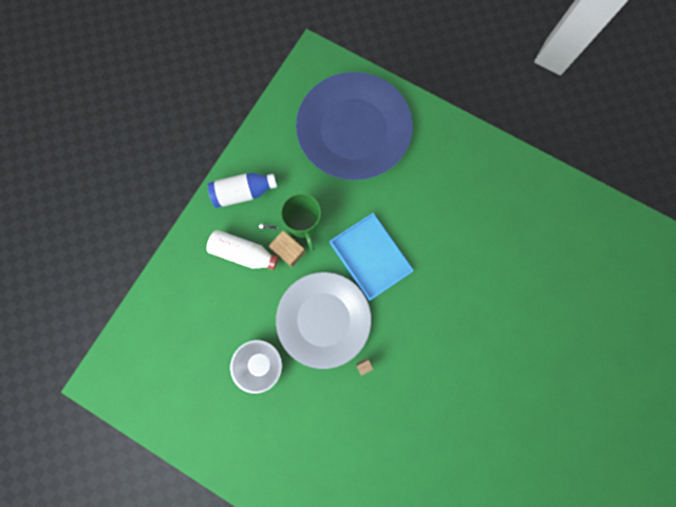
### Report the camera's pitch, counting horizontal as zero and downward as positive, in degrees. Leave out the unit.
80

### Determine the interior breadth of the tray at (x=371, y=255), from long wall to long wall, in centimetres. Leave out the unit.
11.0

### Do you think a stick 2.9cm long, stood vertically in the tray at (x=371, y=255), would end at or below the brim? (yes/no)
no

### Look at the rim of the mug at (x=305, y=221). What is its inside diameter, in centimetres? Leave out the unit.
7.7

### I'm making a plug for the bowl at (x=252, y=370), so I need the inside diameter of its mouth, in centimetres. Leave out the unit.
9.8

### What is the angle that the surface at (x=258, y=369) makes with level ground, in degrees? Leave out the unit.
1

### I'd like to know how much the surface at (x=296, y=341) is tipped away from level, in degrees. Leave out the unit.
22

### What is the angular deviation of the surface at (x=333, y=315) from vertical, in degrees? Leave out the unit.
90

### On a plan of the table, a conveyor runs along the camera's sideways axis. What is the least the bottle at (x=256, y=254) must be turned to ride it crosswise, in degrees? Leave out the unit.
71

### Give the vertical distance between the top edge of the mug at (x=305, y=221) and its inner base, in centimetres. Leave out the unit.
8.0

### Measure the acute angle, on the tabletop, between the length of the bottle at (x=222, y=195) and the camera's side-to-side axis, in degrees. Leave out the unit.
14

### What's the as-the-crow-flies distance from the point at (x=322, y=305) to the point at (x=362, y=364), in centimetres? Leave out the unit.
15.2

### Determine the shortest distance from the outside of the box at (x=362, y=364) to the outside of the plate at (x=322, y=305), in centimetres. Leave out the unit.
1.4

